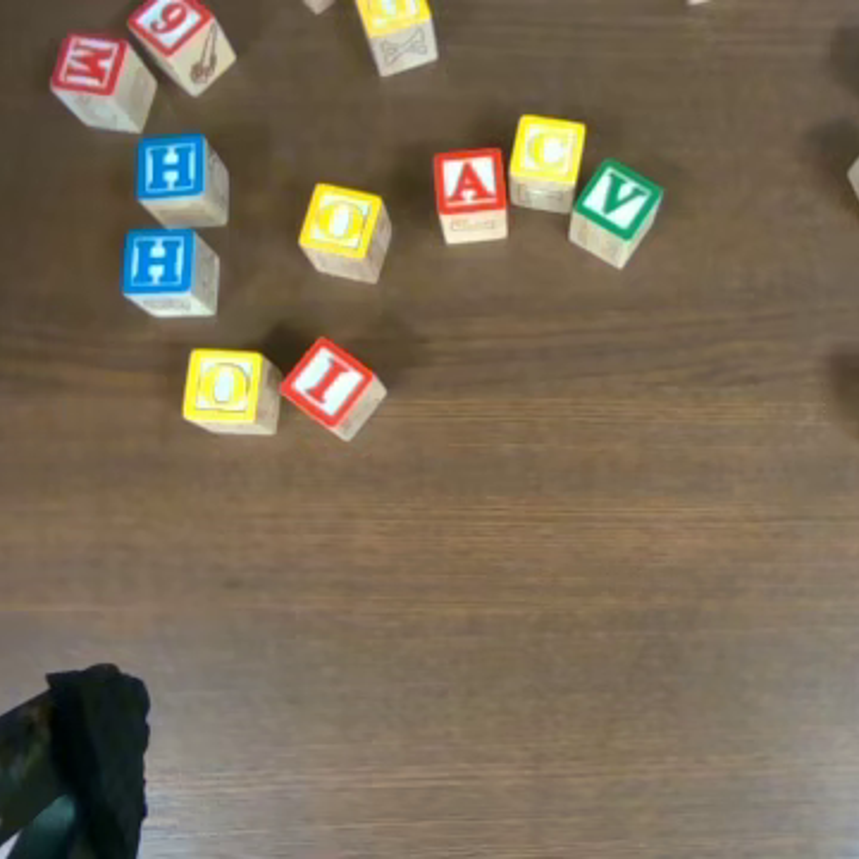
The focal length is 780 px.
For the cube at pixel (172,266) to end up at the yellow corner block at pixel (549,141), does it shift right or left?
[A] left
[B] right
[B]
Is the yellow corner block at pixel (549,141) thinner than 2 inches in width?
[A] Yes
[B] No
[A]
